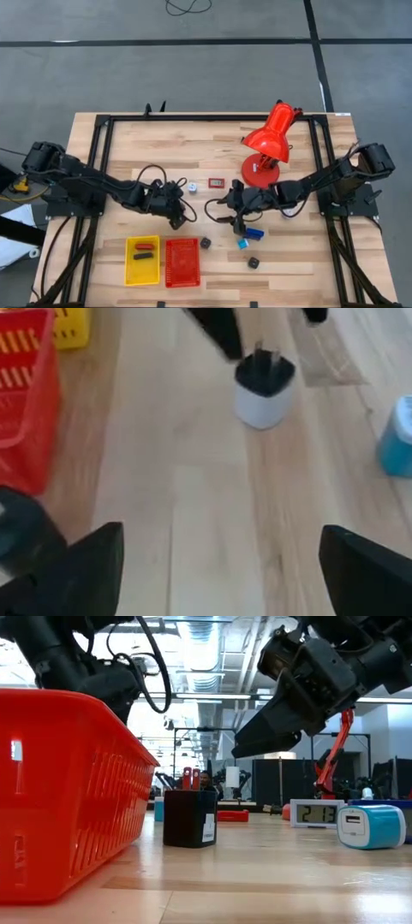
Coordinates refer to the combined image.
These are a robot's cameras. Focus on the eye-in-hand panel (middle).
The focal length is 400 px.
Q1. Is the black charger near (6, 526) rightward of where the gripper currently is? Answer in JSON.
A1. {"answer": false}

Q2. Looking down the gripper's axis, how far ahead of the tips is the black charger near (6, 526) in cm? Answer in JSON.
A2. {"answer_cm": 6.0}

